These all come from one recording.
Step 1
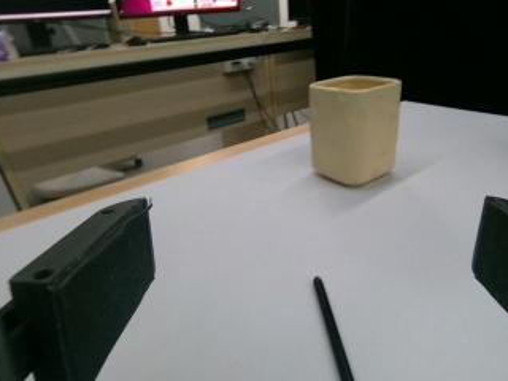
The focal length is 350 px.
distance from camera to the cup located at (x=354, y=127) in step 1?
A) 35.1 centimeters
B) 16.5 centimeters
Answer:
A
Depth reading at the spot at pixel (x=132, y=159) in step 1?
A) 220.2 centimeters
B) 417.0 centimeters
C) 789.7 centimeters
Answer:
A
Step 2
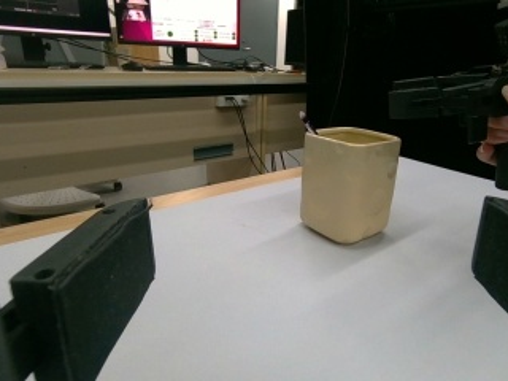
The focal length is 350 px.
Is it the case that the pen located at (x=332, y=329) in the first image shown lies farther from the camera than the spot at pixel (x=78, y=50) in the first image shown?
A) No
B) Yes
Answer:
A
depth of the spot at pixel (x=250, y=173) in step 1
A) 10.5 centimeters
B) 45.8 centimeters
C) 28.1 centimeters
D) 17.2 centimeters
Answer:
B
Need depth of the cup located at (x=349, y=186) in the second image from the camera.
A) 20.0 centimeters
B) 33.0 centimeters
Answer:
B
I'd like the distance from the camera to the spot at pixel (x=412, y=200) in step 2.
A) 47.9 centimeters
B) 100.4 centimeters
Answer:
A
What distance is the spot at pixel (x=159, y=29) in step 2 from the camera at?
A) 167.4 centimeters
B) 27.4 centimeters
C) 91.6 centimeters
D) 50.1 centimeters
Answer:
A
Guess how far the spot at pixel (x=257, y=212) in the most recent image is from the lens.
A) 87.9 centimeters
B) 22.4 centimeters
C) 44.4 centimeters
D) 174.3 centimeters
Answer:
C
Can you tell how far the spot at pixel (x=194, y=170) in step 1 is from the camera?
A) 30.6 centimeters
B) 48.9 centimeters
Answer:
B
